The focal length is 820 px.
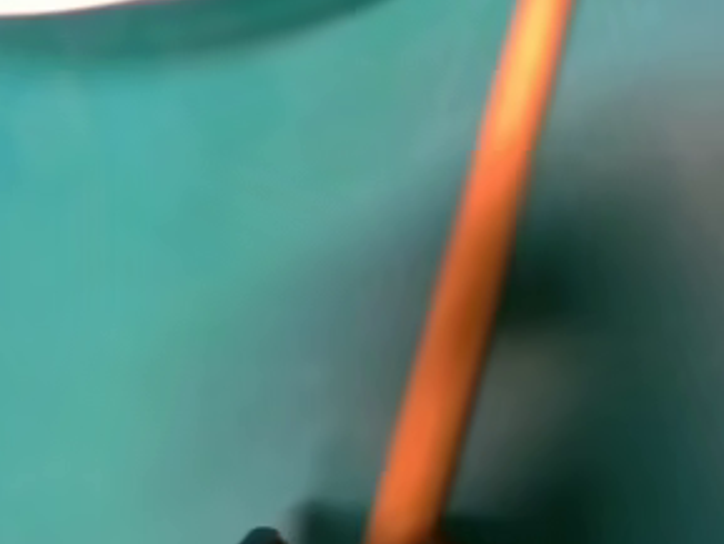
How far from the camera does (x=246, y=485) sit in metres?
0.106

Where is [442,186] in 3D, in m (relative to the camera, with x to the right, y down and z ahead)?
(0.010, -0.011, 0.101)

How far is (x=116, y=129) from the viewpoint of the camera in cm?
11.4

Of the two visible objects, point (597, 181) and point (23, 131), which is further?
point (23, 131)

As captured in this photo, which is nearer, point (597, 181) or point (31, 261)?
point (597, 181)

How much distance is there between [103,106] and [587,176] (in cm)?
6.7

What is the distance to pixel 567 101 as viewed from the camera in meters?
0.097

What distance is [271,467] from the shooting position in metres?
0.105

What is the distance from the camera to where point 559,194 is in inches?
3.83

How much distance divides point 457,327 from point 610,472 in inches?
0.96

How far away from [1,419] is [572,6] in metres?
0.096

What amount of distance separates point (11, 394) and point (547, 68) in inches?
3.39

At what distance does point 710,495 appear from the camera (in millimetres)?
91

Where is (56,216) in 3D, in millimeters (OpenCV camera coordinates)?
(-44, -8, 116)

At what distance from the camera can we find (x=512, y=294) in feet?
0.323

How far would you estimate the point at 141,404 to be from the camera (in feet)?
0.363

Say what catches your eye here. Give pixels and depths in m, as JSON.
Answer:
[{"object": "wooden chopstick", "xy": [472, 307], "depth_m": 0.099}]
